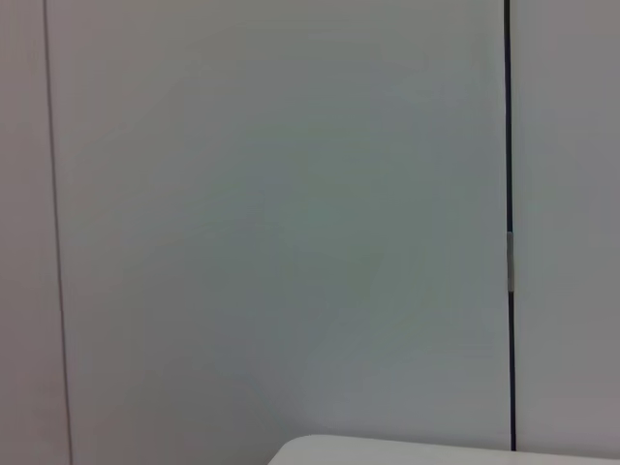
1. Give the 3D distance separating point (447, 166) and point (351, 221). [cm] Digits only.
8.6
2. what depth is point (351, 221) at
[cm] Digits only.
47.7
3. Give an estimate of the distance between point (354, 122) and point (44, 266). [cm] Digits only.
32.6
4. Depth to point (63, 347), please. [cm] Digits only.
57.1
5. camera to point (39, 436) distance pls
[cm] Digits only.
59.2
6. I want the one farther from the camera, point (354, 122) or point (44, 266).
point (44, 266)
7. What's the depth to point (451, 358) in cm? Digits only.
46.9
